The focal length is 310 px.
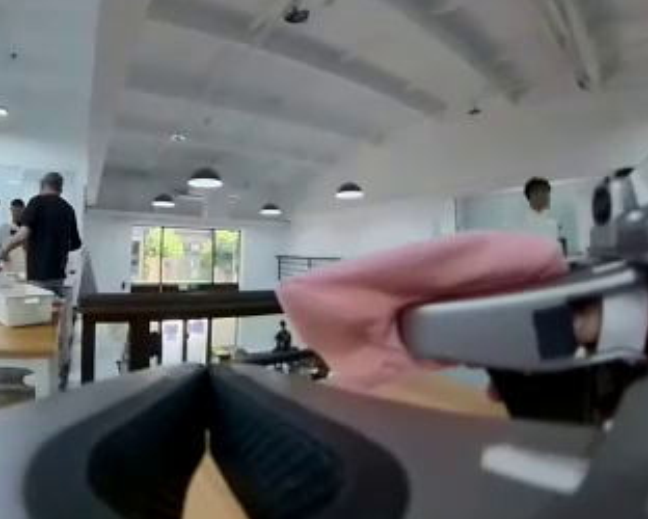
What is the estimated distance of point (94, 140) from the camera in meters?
2.299

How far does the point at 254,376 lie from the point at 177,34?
4267mm

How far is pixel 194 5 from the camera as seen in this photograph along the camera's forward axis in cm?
258.6

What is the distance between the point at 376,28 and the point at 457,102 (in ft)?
9.665

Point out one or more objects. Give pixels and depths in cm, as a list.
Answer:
- cloth (376,302): 15.5 cm

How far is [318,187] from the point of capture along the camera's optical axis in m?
7.582

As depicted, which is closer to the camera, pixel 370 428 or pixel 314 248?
pixel 370 428

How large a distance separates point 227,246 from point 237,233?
15.55 inches

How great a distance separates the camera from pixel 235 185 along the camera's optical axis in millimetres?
7044

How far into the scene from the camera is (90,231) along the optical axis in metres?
5.236

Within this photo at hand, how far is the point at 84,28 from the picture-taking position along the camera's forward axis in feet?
7.473

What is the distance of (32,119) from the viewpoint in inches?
123.92

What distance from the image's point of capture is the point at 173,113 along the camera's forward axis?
450.6 centimetres

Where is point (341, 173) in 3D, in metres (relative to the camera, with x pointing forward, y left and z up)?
(7.355, -0.463, 1.969)

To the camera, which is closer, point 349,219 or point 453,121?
point 453,121

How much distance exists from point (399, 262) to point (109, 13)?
1546 millimetres

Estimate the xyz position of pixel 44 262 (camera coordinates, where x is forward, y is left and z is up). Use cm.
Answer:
(169.7, 199.9, -10.1)

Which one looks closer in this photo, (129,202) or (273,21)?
(273,21)
